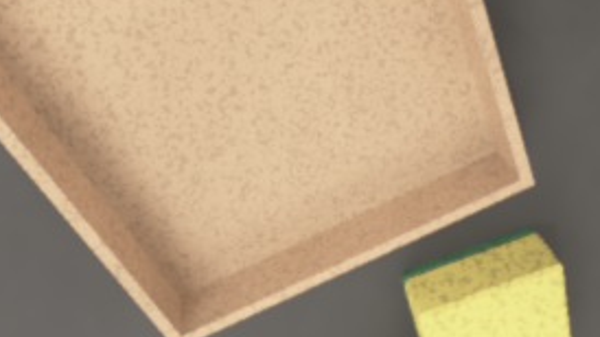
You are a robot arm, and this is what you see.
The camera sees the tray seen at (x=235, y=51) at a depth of 26.3 cm.
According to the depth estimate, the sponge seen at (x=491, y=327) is 31.6 cm from the camera.
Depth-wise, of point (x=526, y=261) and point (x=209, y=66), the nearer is point (x=209, y=66).
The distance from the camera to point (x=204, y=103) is 27.2 cm.
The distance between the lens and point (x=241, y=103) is 27.4 cm.
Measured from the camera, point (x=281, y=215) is 30.4 cm away.
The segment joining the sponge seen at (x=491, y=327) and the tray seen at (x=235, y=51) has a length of 17.2 cm.
